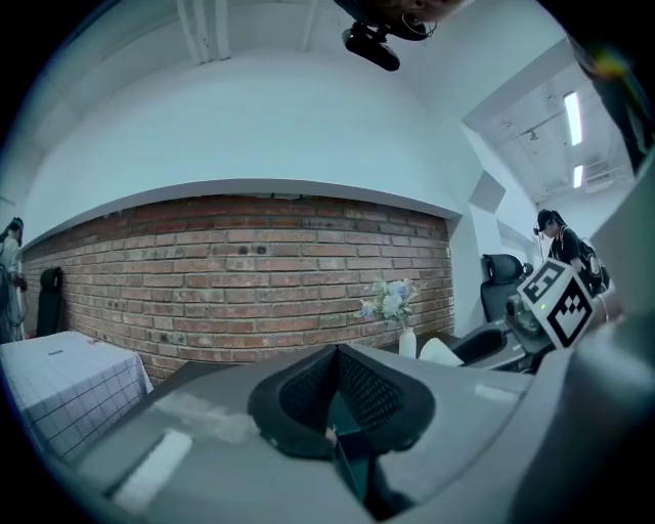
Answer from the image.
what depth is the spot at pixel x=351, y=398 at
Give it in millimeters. 81 mm
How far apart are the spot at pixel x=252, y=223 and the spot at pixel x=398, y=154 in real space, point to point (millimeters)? 743 mm
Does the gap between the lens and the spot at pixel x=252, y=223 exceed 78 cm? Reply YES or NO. NO
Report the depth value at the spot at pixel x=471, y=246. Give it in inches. 27.7 in
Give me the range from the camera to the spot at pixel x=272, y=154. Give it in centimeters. 46.9 cm
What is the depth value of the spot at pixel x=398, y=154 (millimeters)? 620 mm
